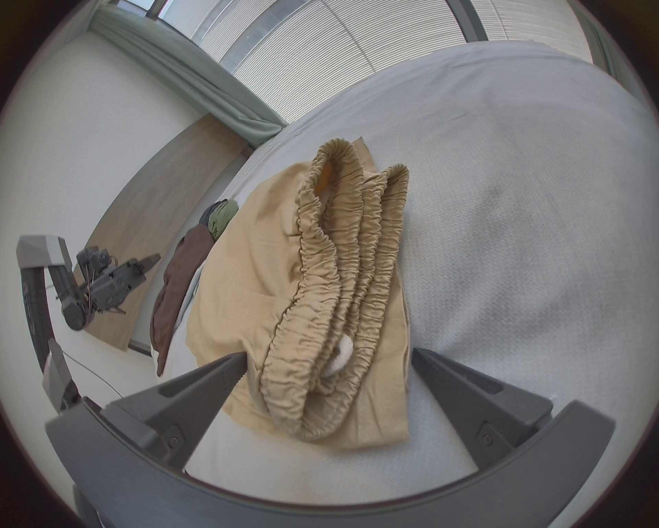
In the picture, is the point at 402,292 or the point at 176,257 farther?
the point at 176,257

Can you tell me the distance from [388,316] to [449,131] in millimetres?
167

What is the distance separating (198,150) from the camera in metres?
0.841

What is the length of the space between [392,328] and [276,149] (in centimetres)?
70.4

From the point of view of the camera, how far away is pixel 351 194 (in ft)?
0.297

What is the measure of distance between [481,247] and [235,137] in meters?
1.539

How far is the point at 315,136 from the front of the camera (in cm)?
34.7

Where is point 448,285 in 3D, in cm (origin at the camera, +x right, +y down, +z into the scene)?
(5.6, 1.0, 7.3)

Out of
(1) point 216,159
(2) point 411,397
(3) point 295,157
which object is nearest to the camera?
(2) point 411,397

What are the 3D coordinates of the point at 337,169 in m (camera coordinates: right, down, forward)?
(0.005, -0.053, 0.092)

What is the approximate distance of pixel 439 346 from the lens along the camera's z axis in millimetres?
64

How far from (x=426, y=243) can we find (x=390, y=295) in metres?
0.034

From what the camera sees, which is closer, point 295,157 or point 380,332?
point 380,332

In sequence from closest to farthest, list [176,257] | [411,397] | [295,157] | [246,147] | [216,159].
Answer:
[411,397], [295,157], [176,257], [216,159], [246,147]

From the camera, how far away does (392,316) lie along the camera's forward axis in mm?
84

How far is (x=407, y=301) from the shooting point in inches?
3.24

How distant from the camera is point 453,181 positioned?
0.095 metres

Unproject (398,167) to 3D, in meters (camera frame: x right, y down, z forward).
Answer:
(0.041, -0.056, 0.092)

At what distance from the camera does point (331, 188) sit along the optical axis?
96mm

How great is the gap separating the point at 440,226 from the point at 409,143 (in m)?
0.107

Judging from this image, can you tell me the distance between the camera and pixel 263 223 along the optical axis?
0.505 feet

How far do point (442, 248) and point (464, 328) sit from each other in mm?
41

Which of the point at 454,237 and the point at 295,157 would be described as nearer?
the point at 454,237
